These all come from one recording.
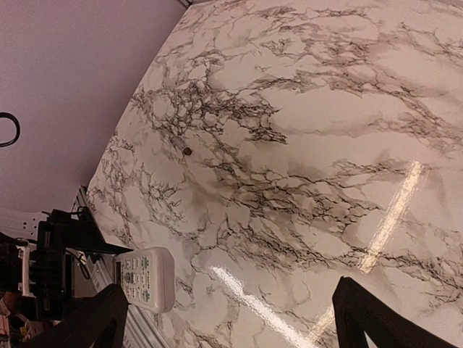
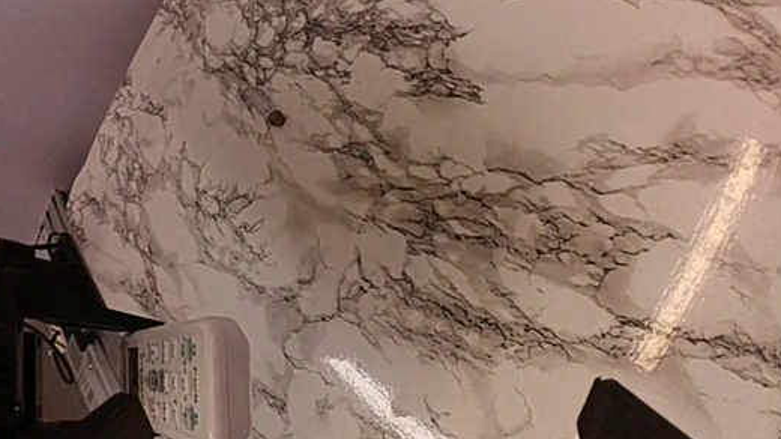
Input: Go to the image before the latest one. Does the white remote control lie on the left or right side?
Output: left
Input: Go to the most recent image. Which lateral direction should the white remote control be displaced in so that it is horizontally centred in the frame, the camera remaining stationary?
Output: right
